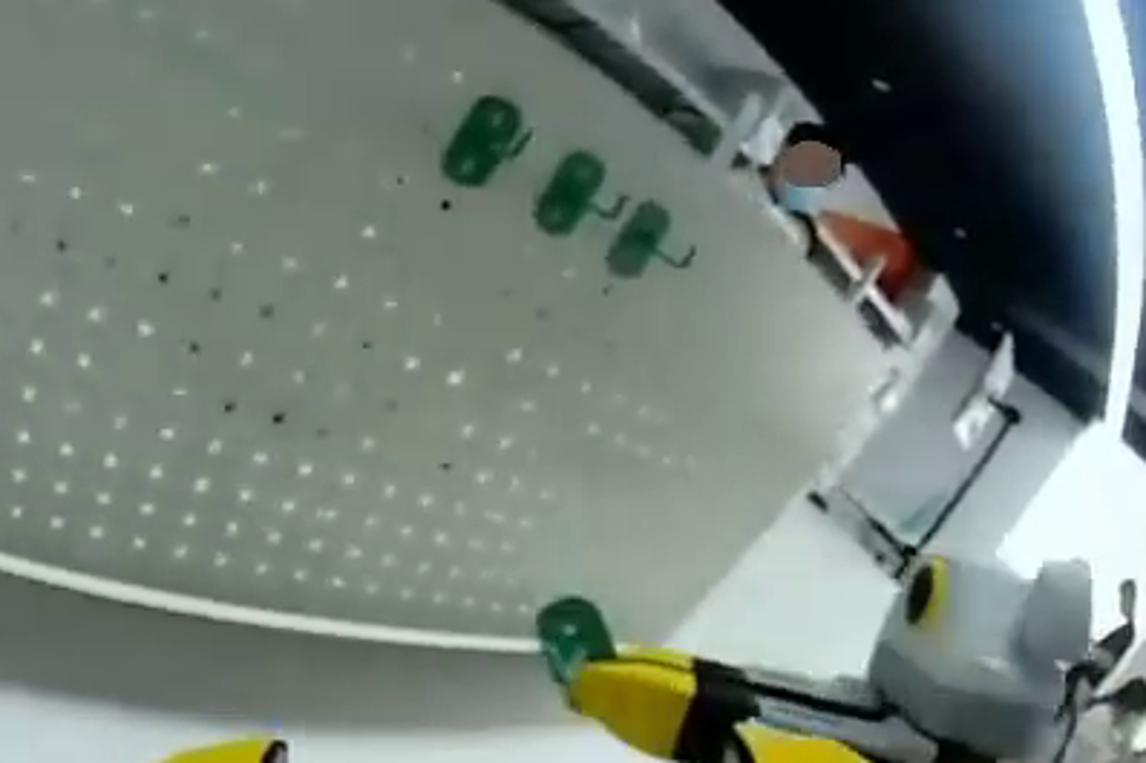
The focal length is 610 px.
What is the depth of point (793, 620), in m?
0.887
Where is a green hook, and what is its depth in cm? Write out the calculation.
Pixel: (574, 637)
Endpoints: (541, 651), (607, 622)
Size in the image = √((607 - 541)² + (651 - 622)²) = 72 px
Actual size ≈ 2.5 cm
Distance from the camera = focal length · actual size / size in the image = 610 · 2.5 / 72 = 21.2 cm
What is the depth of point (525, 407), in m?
0.347
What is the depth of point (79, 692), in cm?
25.3
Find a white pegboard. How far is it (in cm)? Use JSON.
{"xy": [202, 298], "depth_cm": 24.3}
